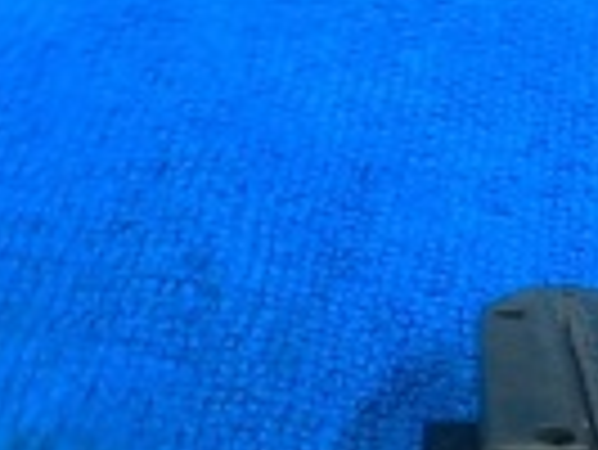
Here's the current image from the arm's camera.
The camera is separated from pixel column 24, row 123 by 15.8 centimeters.
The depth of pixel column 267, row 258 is 14.9 centimeters.
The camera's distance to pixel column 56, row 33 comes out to 16.7 centimeters.
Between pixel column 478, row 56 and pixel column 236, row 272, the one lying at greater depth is pixel column 478, row 56.
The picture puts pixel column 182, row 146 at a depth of 15.9 centimeters.
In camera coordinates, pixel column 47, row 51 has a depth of 16.5 centimeters.
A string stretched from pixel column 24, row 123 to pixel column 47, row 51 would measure 1.4 centimeters.
